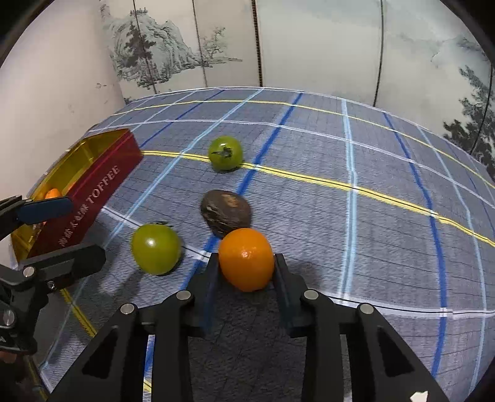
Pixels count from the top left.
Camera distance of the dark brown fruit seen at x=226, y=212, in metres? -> 0.129 m or so.
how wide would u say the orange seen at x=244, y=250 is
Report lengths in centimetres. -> About 3.2 cm across.
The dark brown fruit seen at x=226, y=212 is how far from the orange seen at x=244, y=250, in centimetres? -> Roughly 3.6 cm in a straight line.
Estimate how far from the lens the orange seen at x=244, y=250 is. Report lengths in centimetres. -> 10.2 cm.
